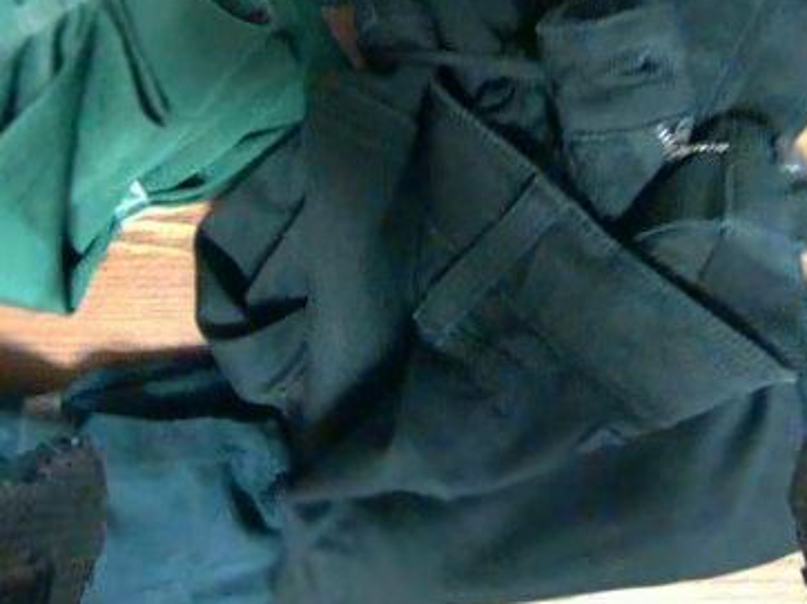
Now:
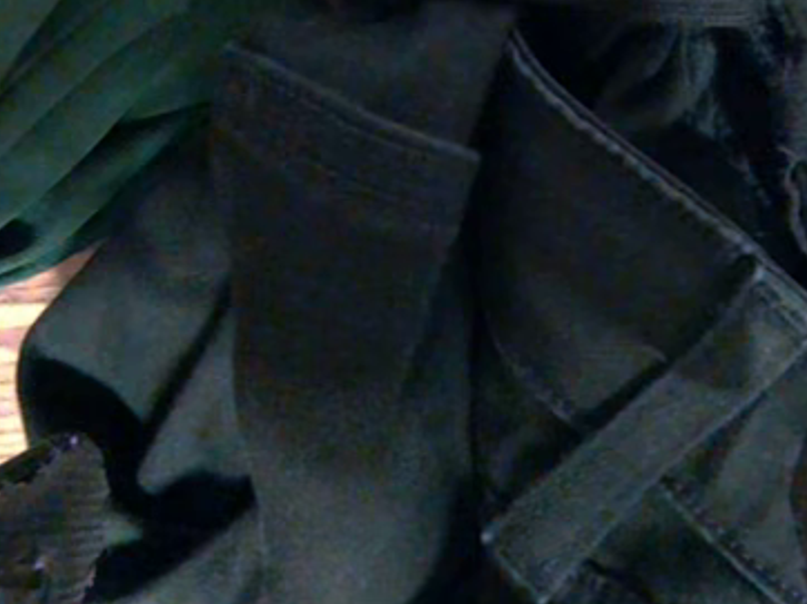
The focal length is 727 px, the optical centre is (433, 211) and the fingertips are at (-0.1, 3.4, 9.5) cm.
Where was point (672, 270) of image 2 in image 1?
[498, 178]
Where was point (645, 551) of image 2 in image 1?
[490, 320]
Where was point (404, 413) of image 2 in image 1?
[379, 246]
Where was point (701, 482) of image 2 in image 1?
[517, 285]
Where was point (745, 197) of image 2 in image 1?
[549, 160]
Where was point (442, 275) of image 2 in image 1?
[399, 178]
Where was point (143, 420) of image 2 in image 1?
[248, 275]
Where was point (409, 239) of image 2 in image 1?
[386, 159]
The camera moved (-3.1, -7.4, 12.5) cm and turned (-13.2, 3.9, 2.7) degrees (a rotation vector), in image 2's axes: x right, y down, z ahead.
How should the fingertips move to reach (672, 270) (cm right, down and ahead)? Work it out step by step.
In image 1: (498, 178)
Lens distortion: small
Corrected for the turn = (498, 178) rotated by (13.2, -3.9, -2.7) degrees = (444, 4)
Disparity in y = 4 - 270 = -266 px
Pixels from centre = 4 - 211 = -207 px
Depth = (focal length · move down - pixels from centre · move ahead) / disparity = (727 · (-7.4) - (-207) · 12.5) / (-266) = (-5379.8 - (-2587.5)) / (-266) = -2792.3 / (-266) = 10.5 cm
Right of the camera = (x - centre x) · depth / focal length = (672 - 433) · 10.5 / 727 = 3.5 cm
Down from the camera = (y - centre y) · depth / focal length = (270 - 211) · 10.5 / 727 = 0.9 cm
Offset = (right, down, depth) - fingertips = (3.5, 0.9, 10.5) - (-0.1, 3.4, 9.5) = (3.6, -2.5, 1.0) cm
Is that point where the fingertips would close? no
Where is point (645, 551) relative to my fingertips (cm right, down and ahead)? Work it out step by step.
In image 1: (490, 320)
Lens distortion: small
Corrected for the turn = (490, 320) rotated by (13.2, -3.9, -2.7) degrees = (441, 150)
Disparity in y = 150 - 551 = -401 px
Pixels from centre = 150 - 211 = -61 px
Depth = (focal length · move down - pixels from centre · move ahead) / disparity = (727 · (-7.4) - (-61) · 12.5) / (-401) = (-5379.8 - (-762.5)) / (-401) = -4617.3 / (-401) = 11.5 cm
Right of the camera = (x - centre x) · depth / focal length = (645 - 433) · 11.5 / 727 = 3.4 cm
Down from the camera = (y - centre y) · depth / focal length = (551 - 211) · 11.5 / 727 = 5.4 cm
Offset = (right, down, depth) - fingertips = (3.4, 5.4, 11.5) - (-0.1, 3.4, 9.5) = (3.5, 2.0, 2.0) cm
Is that point where the fingertips would close? no
